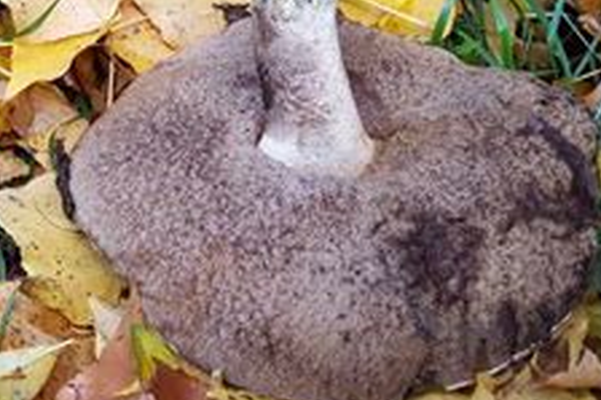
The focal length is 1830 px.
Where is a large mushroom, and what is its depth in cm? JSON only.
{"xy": [339, 186], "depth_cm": 48.1}
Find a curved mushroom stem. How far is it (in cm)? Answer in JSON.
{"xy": [312, 20], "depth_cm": 48.7}
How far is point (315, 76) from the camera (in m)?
0.488
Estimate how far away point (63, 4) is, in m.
0.580
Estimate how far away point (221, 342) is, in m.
0.471
